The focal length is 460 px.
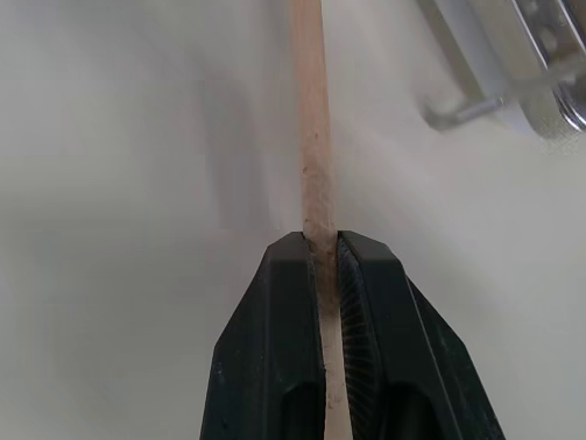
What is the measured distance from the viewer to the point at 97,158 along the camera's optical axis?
105mm

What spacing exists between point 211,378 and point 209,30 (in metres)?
0.084

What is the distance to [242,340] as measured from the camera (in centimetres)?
6.5

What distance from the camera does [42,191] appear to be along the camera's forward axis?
10.2cm

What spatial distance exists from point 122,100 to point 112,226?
3.0 cm

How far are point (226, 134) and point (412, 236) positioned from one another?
5.1cm

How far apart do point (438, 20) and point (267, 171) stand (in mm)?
60

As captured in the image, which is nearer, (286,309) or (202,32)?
(286,309)

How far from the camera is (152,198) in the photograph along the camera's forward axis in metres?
0.106

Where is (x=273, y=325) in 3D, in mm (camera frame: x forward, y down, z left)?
(66, 15, 3)

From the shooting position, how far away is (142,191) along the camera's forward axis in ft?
0.347

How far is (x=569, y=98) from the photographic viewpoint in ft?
0.404

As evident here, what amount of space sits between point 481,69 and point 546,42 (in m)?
0.016

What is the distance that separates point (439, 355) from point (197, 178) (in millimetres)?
67

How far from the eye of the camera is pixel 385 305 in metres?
0.068

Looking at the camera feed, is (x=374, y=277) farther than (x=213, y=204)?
No

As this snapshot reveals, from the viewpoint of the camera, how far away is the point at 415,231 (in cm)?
11.4

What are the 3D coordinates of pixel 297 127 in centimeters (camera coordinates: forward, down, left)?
(10.9, -2.2, -0.1)

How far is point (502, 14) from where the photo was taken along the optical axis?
0.114 m

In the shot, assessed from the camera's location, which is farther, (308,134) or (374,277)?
(308,134)

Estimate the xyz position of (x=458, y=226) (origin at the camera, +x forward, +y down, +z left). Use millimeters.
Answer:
(117, 2, -41)
